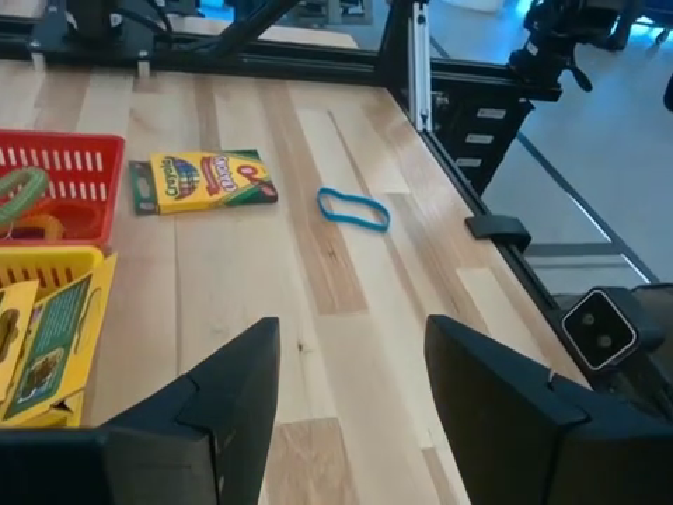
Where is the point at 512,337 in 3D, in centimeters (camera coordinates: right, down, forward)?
(12.9, 6.3, 33.9)

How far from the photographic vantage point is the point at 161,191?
36.1 centimetres

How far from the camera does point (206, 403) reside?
0.206 ft

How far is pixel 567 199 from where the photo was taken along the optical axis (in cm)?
220.8

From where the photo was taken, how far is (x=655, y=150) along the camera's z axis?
2.833m

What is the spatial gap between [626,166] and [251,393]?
3055mm

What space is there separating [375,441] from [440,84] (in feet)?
1.714

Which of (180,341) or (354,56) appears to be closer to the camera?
(180,341)

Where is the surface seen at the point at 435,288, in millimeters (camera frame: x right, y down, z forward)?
(77, 28, 360)

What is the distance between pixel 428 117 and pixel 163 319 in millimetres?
406

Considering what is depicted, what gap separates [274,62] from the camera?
1.854 ft

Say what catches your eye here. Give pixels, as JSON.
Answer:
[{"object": "orange ring", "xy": [53, 223]}, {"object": "green ring", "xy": [10, 195]}]

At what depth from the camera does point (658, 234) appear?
7.005 feet

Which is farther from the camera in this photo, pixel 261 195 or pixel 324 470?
pixel 261 195

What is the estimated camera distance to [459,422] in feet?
0.291

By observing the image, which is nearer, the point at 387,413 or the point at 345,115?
the point at 387,413

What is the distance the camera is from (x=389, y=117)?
559 millimetres

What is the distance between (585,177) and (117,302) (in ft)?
8.517
